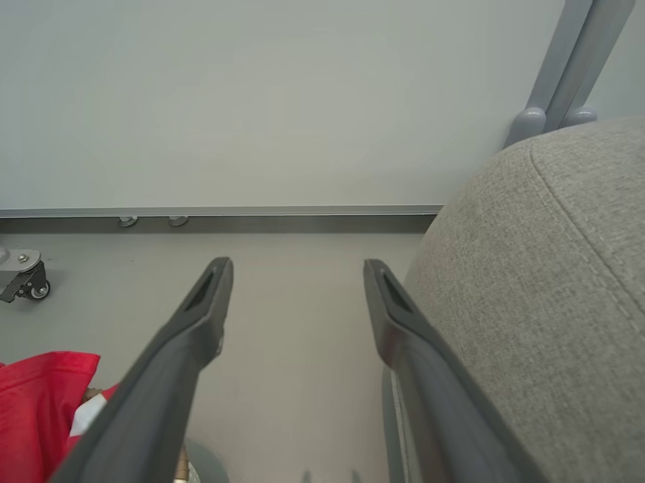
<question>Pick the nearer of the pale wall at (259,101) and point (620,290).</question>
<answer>Point (620,290)</answer>
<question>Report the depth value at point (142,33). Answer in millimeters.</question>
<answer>About 360 mm</answer>
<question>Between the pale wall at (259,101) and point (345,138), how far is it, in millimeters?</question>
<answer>About 127 mm</answer>
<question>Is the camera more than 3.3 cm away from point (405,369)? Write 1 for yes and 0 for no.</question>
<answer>1</answer>
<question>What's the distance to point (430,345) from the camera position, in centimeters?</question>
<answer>About 7.7 cm</answer>
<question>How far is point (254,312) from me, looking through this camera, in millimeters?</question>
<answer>About 487 mm</answer>
